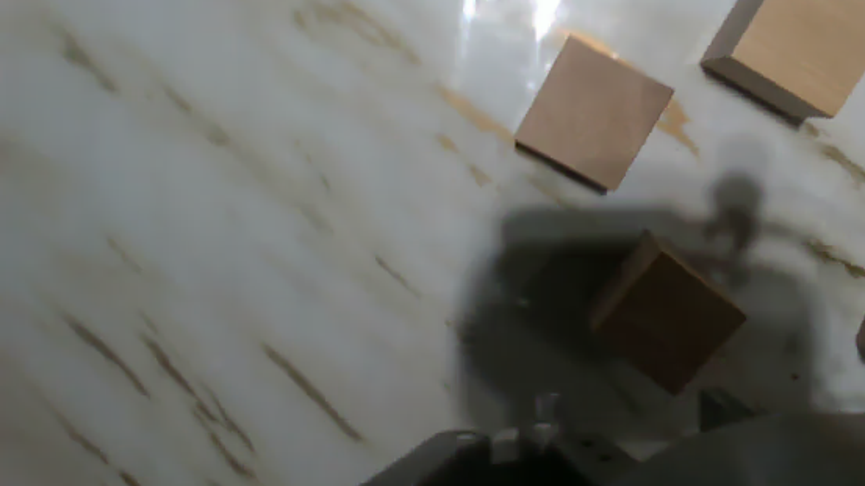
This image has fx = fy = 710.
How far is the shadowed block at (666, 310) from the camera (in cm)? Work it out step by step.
True span: about 5.6 cm
Edges: (628, 357), (697, 273)
Apparent span = sqrt((697 - 628)^2 + (357 - 273)^2) = 109 px
Depth = focal length * true span / apparent span = 710 * 5.6 / 109 = 36.5 cm
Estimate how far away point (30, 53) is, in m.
0.408
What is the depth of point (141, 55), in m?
0.407
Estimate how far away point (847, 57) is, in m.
0.340
